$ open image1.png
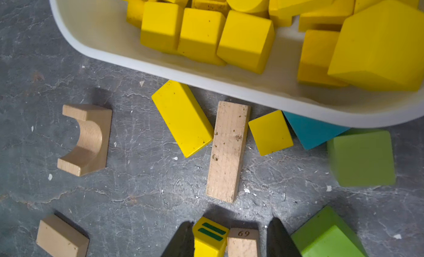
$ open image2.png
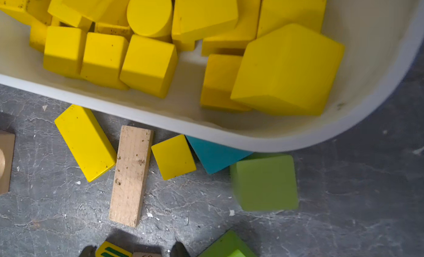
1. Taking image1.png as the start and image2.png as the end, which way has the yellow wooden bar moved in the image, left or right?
Left.
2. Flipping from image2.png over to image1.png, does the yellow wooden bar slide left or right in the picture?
Right.
